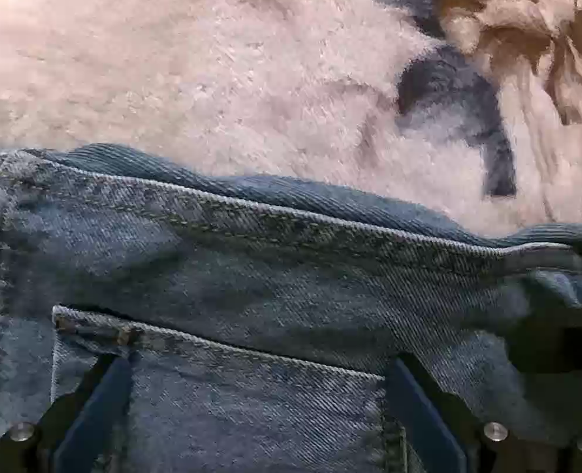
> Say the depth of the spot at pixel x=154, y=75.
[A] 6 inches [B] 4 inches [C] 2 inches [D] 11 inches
[A] 6 inches
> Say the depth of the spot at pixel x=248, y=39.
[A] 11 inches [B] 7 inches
[B] 7 inches
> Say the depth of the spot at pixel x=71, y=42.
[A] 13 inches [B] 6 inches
[B] 6 inches
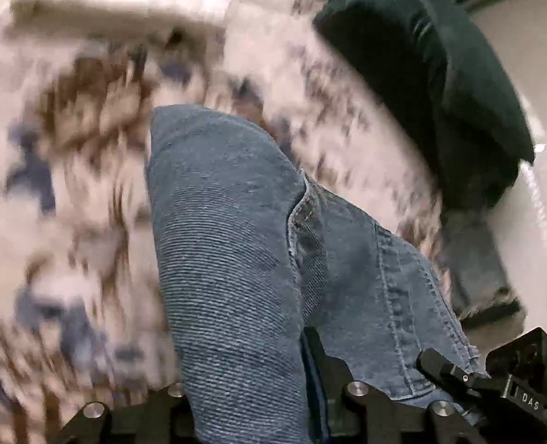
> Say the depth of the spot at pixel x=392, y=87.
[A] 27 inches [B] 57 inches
[A] 27 inches
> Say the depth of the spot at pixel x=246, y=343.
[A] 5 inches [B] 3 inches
[B] 3 inches
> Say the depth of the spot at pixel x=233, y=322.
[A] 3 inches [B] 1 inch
[A] 3 inches
